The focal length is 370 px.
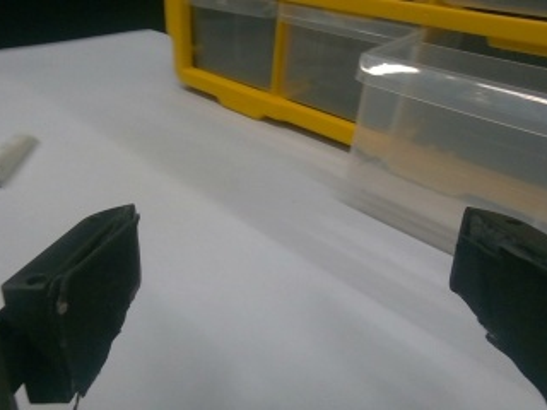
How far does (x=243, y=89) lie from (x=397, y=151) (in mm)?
202

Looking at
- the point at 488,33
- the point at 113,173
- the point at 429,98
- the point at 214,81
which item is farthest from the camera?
the point at 214,81

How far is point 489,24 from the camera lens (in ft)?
0.757

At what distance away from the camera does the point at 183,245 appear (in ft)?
0.708

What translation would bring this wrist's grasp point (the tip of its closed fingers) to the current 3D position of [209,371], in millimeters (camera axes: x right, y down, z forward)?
(-31, 62, 43)

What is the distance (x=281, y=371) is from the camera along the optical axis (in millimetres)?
159

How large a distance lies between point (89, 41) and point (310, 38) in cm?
41.6

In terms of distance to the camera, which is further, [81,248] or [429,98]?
[429,98]

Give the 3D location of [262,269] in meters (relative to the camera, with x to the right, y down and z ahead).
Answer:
(-0.007, 0.036, 0.207)

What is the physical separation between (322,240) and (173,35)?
11.59 inches

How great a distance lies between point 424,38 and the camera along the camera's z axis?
25.4 cm

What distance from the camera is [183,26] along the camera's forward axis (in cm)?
38.2

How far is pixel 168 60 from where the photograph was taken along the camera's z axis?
507 mm

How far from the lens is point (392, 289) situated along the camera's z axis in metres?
0.203

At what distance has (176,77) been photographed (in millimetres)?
453

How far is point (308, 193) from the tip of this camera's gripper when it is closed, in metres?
0.161

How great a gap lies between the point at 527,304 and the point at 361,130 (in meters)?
0.163

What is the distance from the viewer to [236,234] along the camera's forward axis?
22.7 centimetres

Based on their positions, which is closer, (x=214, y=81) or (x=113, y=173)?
(x=113, y=173)

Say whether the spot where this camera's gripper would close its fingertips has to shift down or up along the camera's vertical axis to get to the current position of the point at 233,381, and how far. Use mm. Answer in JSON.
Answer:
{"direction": "down", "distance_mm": 65}

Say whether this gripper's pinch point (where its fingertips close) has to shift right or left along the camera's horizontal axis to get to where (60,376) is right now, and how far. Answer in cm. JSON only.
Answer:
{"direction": "left", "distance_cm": 4.1}

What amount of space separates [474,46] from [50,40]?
595mm

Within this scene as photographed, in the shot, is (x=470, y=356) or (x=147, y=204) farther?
(x=147, y=204)

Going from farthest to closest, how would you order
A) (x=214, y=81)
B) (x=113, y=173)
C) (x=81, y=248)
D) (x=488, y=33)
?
(x=214, y=81), (x=113, y=173), (x=488, y=33), (x=81, y=248)

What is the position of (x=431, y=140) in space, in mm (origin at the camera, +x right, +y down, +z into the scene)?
(82, -34, 198)

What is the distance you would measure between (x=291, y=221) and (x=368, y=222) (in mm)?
51

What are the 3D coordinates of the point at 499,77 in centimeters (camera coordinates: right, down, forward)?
(13.3, -7.5, 22.3)
